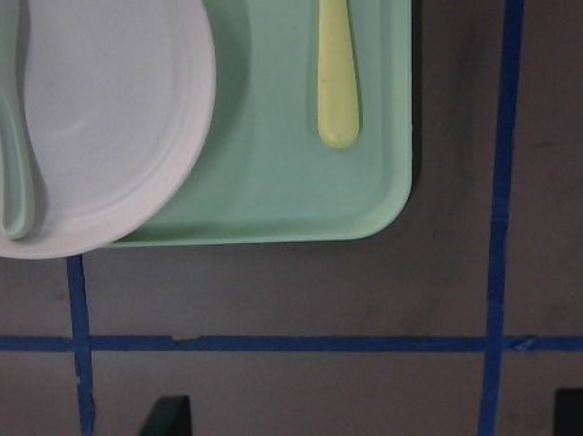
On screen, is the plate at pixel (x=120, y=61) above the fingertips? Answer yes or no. yes
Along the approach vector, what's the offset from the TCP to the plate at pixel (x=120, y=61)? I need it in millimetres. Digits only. 164
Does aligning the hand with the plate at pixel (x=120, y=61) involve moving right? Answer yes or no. no
